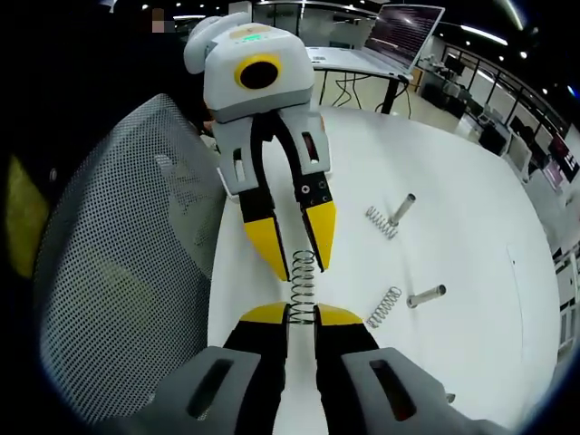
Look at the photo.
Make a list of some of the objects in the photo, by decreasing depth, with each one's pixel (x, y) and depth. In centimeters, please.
- white desk: [325, 59], 32.9 cm
- metal cylinder: [410, 199], 20.1 cm
- metal cylinder: [413, 301], 17.8 cm

